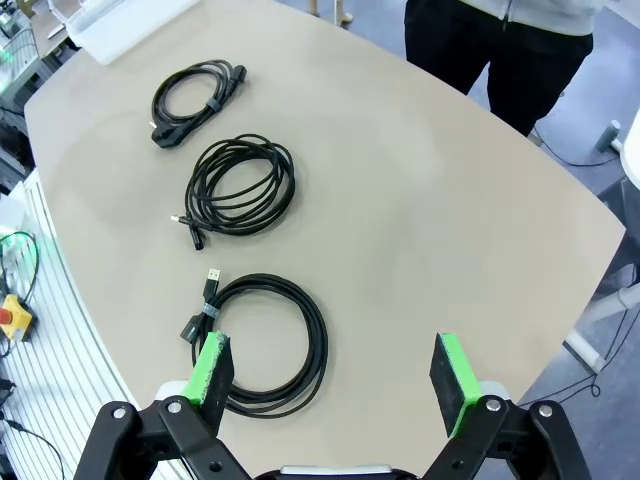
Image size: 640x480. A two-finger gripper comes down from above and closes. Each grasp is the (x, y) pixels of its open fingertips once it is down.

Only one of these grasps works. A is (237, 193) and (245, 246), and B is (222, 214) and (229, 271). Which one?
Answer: A

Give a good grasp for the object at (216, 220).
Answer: [[231, 180], [232, 133]]

